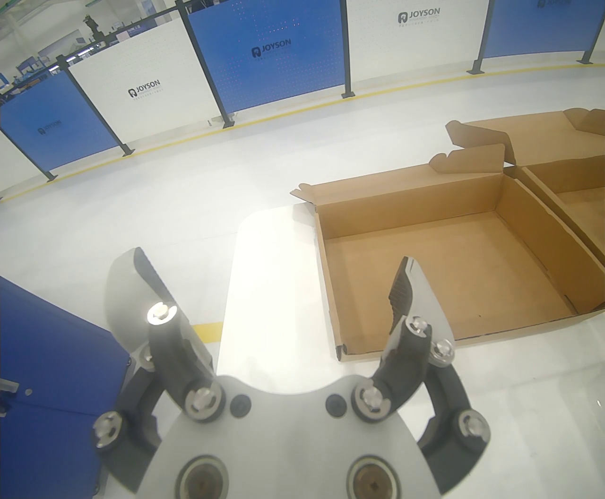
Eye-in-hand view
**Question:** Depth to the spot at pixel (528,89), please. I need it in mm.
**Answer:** Estimated at 2077mm.

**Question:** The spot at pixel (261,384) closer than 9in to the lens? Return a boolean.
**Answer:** false

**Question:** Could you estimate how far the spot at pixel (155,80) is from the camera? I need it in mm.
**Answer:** Roughly 2414mm.

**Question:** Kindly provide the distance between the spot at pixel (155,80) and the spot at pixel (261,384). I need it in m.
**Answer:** Estimated: 3.324m.

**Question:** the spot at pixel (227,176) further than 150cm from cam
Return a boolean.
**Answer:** true

